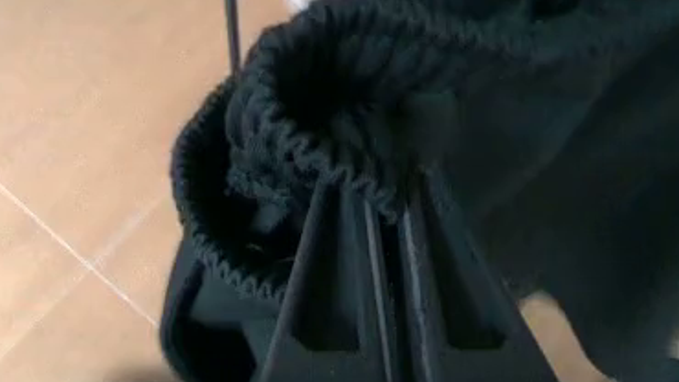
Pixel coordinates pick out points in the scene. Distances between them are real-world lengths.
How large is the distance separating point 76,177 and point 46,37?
382 millimetres

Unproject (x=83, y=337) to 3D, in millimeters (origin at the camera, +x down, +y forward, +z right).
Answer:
(282, 1149, -491)

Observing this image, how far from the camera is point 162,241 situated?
1.237 m

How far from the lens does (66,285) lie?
3.880ft

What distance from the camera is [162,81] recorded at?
4.548 feet

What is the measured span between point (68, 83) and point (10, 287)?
475mm

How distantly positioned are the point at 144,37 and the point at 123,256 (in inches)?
21.42

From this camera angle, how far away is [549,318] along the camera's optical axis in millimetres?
1245

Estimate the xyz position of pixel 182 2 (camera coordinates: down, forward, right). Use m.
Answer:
(-0.468, 1.489, -0.387)

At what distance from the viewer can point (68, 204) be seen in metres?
1.247

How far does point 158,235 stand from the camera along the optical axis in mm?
1240

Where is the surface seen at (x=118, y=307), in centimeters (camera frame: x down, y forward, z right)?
(23.0, 117.7, -43.2)

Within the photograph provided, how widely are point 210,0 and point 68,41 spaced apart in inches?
13.80

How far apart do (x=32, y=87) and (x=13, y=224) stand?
0.332 meters

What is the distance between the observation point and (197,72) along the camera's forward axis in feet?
4.611

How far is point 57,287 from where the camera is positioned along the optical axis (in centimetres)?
117.9

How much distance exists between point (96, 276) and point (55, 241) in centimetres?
11.5

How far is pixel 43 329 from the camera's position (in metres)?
1.146
